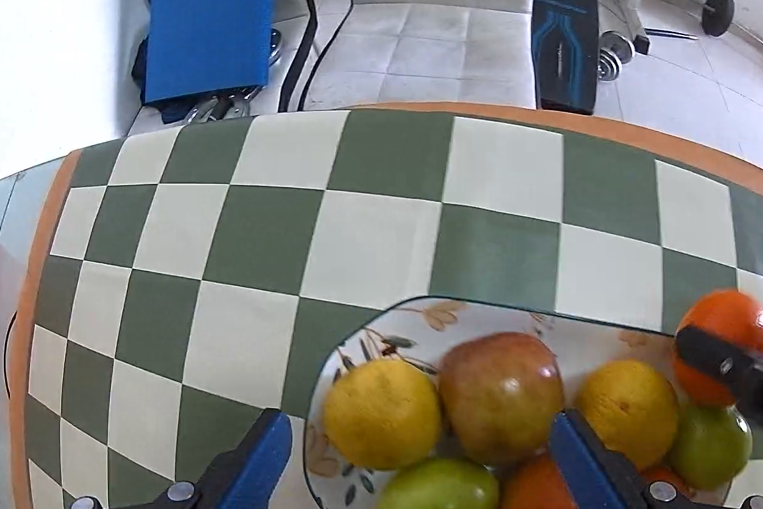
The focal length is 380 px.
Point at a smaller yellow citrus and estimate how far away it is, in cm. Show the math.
Location: (383, 411)
Edges: (325, 433), (438, 398)
Size in the image = √((438 - 325)² + (433 - 398)²) = 118 px
Physical size ≈ 5.5 cm
Distance from the camera = focal length × physical size / size in the image = 380 × 5.5 / 118 = 17.7 cm
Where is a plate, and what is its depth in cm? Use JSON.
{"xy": [417, 331], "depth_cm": 21.2}
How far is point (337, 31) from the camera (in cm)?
65.0
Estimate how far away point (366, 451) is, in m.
0.165
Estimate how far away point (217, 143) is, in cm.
26.3
